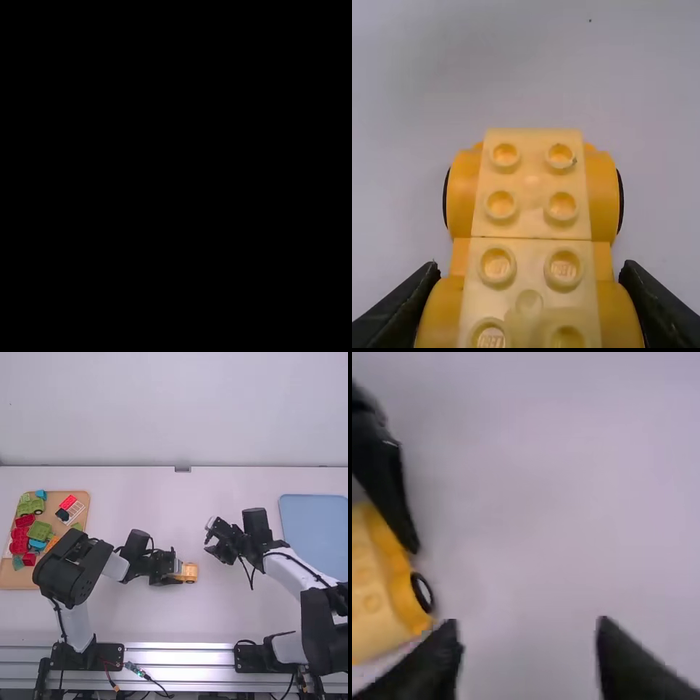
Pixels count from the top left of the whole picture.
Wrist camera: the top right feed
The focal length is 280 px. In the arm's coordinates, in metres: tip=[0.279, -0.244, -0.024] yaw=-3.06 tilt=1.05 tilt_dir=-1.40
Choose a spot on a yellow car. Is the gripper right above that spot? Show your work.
Yellow car: at (532, 185)
Going straight down, the gripper lands at: (524, 279)
Gap right in the image ≈ 0.007 m
Gap up in the image ≈ 0.019 m
Image right, in the arm's axes = (cos(yaw), sin(yaw)) = (cos(-3.06), sin(-3.06)) = (-0.997, -0.082)
Image up, in the arm's axes = (-sin(yaw), cos(yaw)) = (0.082, -0.997)
Move = gap right * image right + gap up * image up = 0.007 * (-0.997, -0.082) + 0.019 * (0.082, -0.997) = (-0.005, -0.020) m
Target = tip + move = (0.279, -0.244) + (-0.005, -0.020) = (0.274, -0.264) m
Distance to move = sqrt((-0.005)^2 + (-0.020)^2) = 0.021 m
Lined up (within 0.02 m)? 0.021 >= 0.02, so no
